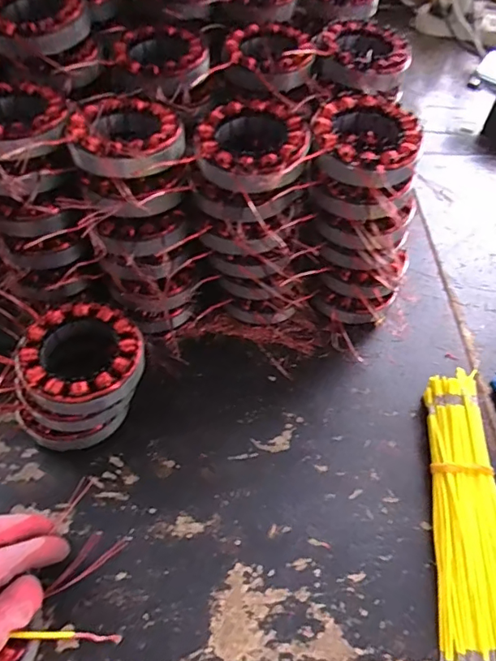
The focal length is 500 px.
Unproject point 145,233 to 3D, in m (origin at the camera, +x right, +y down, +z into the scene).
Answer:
(-0.081, -0.078, 0.402)

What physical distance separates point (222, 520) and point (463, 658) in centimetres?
18.8

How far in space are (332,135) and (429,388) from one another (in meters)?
0.234

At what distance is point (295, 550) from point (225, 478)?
0.078 meters

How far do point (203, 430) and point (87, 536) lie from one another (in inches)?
4.76

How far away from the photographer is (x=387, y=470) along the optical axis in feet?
1.384

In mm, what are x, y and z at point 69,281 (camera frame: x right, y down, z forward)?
(-160, -44, 452)

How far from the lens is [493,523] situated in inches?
14.82

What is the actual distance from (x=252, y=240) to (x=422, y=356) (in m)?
0.211

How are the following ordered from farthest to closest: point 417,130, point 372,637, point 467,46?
1. point 467,46
2. point 417,130
3. point 372,637

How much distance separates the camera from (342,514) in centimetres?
39.6

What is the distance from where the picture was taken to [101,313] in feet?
1.285

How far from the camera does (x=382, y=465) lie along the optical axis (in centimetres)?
42.5

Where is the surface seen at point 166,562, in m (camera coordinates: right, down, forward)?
(-0.060, 0.171, 0.371)

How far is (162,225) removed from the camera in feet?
1.355

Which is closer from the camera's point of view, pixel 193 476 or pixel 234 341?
pixel 193 476

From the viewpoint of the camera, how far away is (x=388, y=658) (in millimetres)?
338

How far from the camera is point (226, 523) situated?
1.277 ft

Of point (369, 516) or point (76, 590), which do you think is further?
point (369, 516)

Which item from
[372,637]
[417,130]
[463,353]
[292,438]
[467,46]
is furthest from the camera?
[467,46]

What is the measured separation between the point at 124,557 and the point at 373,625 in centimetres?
18.5

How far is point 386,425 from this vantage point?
17.55 inches

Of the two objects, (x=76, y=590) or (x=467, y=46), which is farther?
(x=467, y=46)
